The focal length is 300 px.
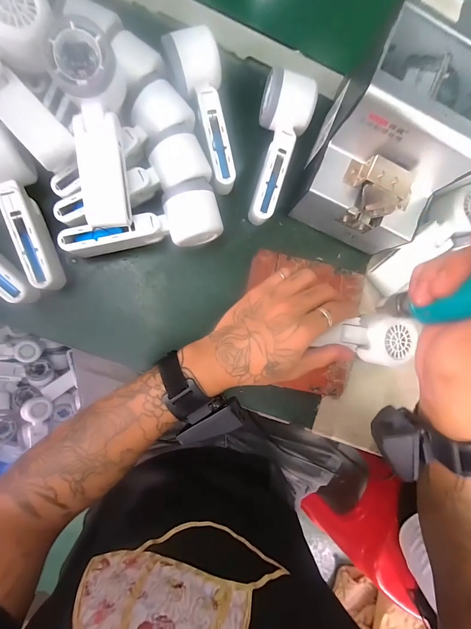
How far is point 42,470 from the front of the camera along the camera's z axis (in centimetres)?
26.1

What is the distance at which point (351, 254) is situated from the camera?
38.3cm

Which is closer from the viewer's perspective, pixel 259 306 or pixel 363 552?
pixel 259 306

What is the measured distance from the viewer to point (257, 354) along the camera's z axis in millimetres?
273

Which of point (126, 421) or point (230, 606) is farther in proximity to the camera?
point (126, 421)

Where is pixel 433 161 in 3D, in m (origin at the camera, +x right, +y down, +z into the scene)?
(0.189, -0.146, 0.286)

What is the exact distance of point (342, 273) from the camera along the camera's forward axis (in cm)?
34.0

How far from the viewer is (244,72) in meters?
0.36

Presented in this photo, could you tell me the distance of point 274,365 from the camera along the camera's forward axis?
0.27 meters

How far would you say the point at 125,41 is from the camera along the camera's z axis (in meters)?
0.30

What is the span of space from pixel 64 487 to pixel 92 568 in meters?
0.07

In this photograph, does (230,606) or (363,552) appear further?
(363,552)

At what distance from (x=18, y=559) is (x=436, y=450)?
346mm

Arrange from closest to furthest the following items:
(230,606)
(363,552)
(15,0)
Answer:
(230,606)
(15,0)
(363,552)

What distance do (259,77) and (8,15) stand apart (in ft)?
0.81

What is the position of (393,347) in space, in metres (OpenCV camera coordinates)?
(0.167, 0.035, 0.316)

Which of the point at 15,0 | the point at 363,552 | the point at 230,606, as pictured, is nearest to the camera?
the point at 230,606

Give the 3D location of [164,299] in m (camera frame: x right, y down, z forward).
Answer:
(-0.088, -0.019, 0.367)

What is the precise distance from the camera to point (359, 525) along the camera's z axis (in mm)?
736

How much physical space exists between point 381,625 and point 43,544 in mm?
1315

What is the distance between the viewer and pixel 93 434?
0.895 ft

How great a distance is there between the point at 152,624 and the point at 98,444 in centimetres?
13.4

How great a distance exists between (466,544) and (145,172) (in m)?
0.46
